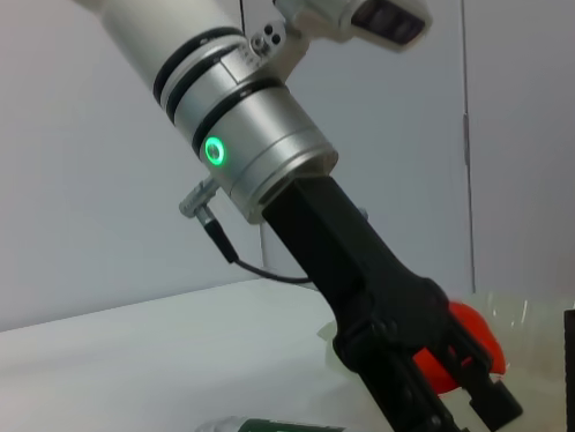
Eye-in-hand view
[INFO] the point at (536, 92)–the point at (410, 129) distance (millimeters): 157
[INFO] direct distance the point at (72, 425)–the point at (113, 159) (millimeters): 432
[INFO] further back: the point at (410, 129) or the point at (102, 119): point at (102, 119)
[INFO] distance the point at (236, 307) to the point at (443, 73) (millimeters): 373
[INFO] farther one between the point at (443, 73) and the point at (113, 159): point at (113, 159)
[INFO] the point at (536, 92) depth (from camera) (millimeters): 589
